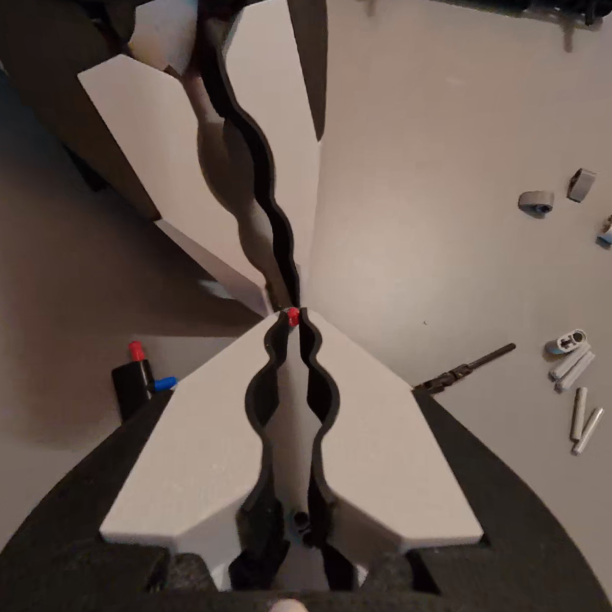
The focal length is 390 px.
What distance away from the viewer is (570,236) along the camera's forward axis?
0.209 m

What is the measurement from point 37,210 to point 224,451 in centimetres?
16.7

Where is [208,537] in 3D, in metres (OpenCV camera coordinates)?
(-0.016, 0.039, 0.061)

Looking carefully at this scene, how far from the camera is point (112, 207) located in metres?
0.186

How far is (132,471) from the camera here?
0.229ft

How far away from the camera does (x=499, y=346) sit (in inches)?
7.31

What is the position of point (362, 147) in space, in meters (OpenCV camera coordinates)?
(0.028, -0.079, 0.213)

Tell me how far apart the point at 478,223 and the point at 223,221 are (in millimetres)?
132

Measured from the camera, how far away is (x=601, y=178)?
223mm

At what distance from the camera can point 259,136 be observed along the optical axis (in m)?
0.136

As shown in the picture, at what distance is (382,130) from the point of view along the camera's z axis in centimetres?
21.7

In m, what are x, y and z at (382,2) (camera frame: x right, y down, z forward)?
(0.041, -0.168, 0.245)

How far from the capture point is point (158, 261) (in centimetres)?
18.0

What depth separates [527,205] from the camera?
20.9 centimetres

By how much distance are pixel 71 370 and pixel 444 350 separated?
0.536ft

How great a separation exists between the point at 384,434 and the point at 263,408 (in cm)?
3.5
